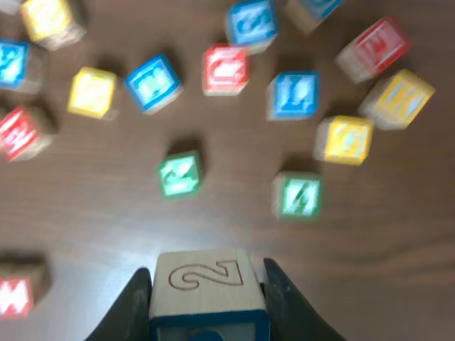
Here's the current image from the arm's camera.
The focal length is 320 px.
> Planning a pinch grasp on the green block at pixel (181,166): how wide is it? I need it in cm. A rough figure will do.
Close to 3 centimetres.
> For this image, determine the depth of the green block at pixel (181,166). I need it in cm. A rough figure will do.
Around 25 centimetres.
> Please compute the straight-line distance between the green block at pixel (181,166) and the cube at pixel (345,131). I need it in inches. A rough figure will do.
I'd say 5 inches.
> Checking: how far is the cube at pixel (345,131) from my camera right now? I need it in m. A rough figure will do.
0.24 metres, roughly.
